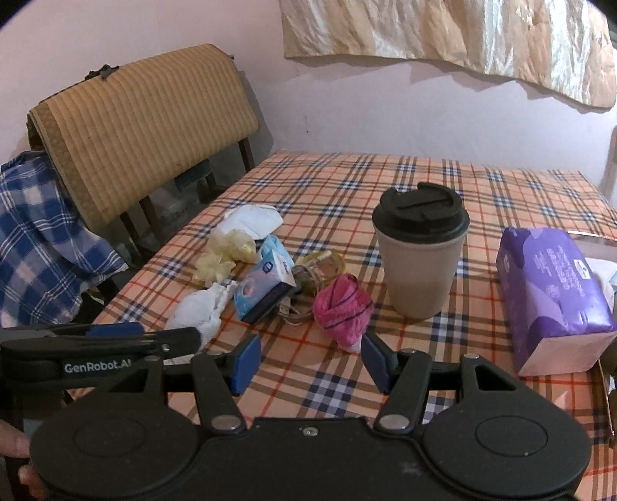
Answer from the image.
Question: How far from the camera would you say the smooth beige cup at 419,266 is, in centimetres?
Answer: I'd say 22.6 cm.

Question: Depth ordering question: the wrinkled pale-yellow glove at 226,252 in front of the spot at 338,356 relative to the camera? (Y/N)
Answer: N.

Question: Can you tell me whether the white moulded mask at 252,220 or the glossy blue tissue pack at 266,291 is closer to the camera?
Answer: The glossy blue tissue pack is in front.

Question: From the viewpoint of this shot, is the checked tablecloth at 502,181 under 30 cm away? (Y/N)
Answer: N.

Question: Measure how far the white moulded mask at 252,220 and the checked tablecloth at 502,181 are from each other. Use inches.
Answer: Close to 19.1 in.

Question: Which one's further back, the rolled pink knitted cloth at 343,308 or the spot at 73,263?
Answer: the spot at 73,263

